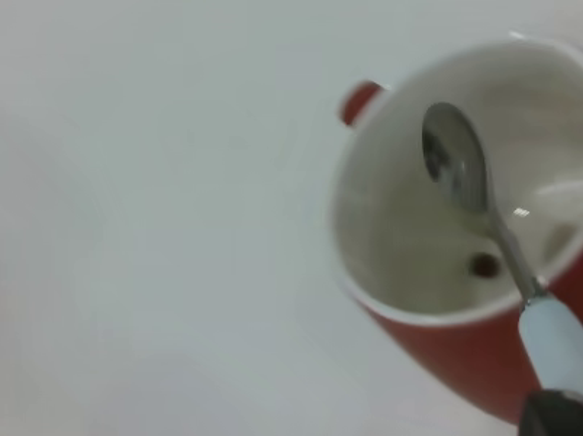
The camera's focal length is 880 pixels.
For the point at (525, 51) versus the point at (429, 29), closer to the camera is the point at (525, 51).
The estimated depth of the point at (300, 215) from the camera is 36.3 cm.
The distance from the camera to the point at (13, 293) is 46.9 cm.
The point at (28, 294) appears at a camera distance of 46.1 cm.
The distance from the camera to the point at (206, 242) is 39.1 cm.
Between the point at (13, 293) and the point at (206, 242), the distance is 13.9 cm.
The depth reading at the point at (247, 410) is 34.0 cm.
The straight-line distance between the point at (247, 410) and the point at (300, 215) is 8.2 cm.
